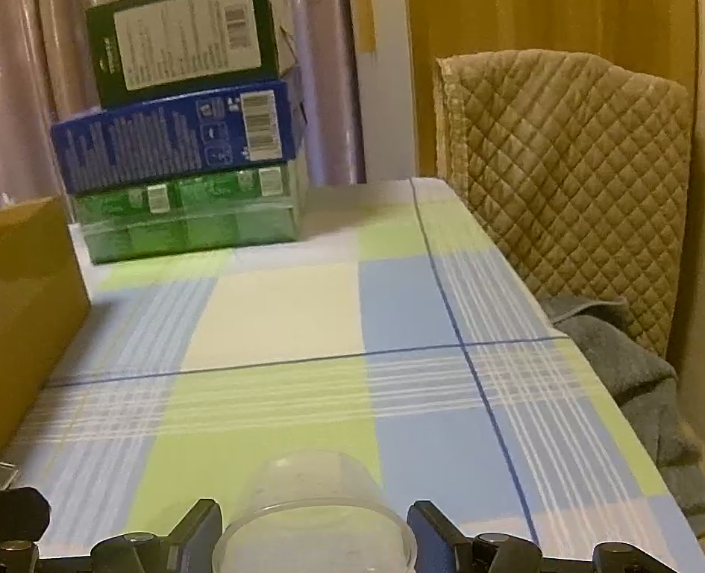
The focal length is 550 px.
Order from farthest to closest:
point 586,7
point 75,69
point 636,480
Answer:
point 75,69 > point 586,7 > point 636,480

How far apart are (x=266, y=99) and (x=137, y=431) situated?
0.372 metres

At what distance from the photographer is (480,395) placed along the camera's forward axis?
0.369 meters

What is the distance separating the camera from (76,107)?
4.697ft

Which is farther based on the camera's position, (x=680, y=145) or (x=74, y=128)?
(x=680, y=145)

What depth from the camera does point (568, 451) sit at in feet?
1.024

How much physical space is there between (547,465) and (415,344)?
0.519ft

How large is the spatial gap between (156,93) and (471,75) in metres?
0.414

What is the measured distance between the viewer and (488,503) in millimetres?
282

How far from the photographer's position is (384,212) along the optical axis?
0.716 meters

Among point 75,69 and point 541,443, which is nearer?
point 541,443

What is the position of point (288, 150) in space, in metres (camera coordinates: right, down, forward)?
(-0.068, -0.151, 0.599)

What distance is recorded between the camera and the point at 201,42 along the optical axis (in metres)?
0.544

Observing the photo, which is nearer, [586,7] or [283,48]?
[283,48]

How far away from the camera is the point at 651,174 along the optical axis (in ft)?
2.549

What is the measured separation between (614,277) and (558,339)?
18.96 inches

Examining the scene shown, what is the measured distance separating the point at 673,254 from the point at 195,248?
0.734m

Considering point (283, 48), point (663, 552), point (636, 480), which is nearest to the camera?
point (663, 552)

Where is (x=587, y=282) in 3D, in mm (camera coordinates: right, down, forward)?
(371, -17, 832)

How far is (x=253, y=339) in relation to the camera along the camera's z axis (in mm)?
460

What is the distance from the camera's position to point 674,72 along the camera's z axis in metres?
0.782

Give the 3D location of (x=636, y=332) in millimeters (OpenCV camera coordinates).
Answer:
(480, 61, 857)

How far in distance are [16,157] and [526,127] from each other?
1.539m
